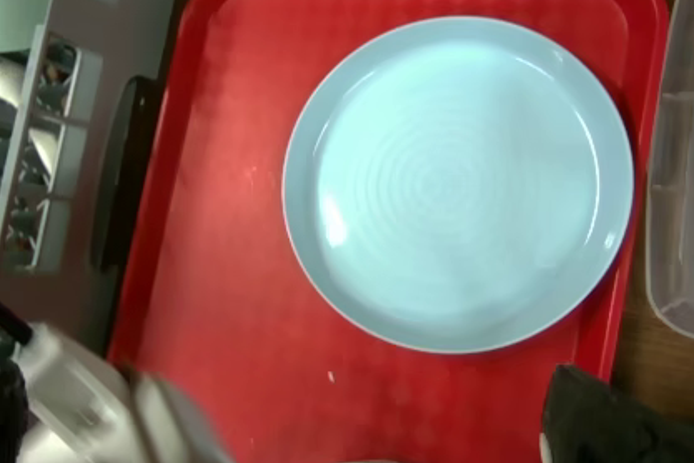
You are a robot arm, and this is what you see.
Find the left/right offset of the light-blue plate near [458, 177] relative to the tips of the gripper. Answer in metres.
0.097 metres right
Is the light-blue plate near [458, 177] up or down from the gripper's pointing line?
down
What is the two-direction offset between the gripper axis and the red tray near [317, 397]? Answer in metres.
0.018 metres right, then 0.179 metres down
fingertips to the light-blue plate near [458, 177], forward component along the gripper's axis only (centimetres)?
21.1 centimetres
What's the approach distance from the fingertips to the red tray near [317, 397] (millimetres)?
173 millimetres
